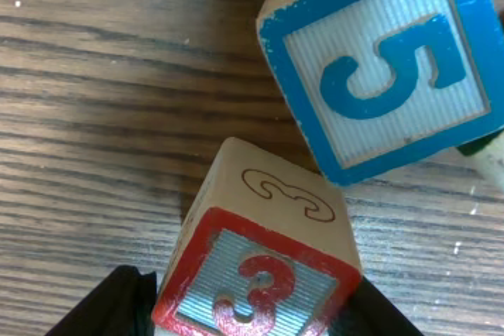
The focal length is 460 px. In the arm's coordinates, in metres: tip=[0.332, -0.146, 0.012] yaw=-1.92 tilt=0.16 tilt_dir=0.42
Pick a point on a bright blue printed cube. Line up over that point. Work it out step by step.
Bright blue printed cube: pixel (384, 45)
Where the gripper would land: (220, 293)
Gap right in the image ≈ 0.024 m
Gap up in the image ≈ 0.053 m
Image right, in the arm's axes = (cos(yaw), sin(yaw)) = (cos(-1.92), sin(-1.92)) = (-0.342, -0.940)
Image up, in the arm's axes = (-sin(yaw), cos(yaw)) = (0.940, -0.342)
Move = gap right × image right + gap up × image up = 0.024 × (-0.342, -0.940) + 0.053 × (0.940, -0.342) = (0.042, -0.041) m
New position = tip + move = (0.332, -0.146) + (0.042, -0.041) = (0.374, -0.187) m
Length of the move = √(0.042² + (-0.041)²) = 0.059 m
Lined up to begin with (within 0.02 m)? 0.059 ≥ 0.02, so no
